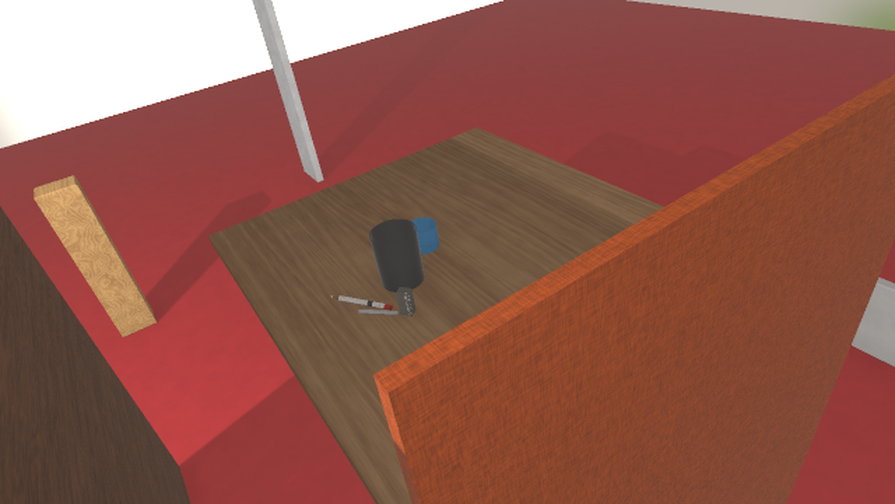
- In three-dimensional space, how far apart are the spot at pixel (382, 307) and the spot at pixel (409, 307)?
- about 64 mm
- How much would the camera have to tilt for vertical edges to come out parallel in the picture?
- about 35°
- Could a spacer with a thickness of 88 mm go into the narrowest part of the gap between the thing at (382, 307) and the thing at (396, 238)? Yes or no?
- no
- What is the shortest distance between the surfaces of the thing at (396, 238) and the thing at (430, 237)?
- about 10 mm
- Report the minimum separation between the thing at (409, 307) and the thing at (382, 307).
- about 22 mm
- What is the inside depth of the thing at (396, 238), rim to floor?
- about 109 mm
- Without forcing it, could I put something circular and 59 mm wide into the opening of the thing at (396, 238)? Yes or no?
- yes
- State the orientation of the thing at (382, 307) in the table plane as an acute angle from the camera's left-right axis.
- about 22°
